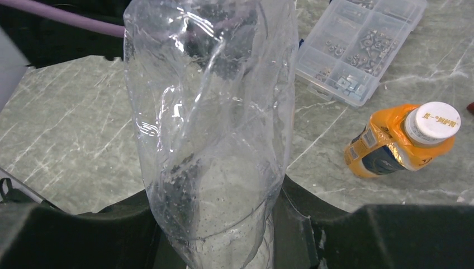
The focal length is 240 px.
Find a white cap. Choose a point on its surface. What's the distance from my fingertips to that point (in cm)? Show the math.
Where the fingertips would meet: pixel (232, 164), depth: about 14.9 cm
White cap: pixel (433, 120), depth: about 18.0 cm
Forward = object depth - fingertip depth = 18.0 - 14.9 = 3.1 cm
Right of the fingertips: about 15.0 cm
Down from the fingertips: about -2.8 cm
Total distance = sqrt(forward^2 + right^2 + down^2) = sqrt(3.1^2 + 15.0^2 + (-2.8)^2) = 15.6 cm
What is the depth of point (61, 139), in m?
0.521
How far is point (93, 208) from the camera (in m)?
0.466
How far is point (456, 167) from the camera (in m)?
0.355
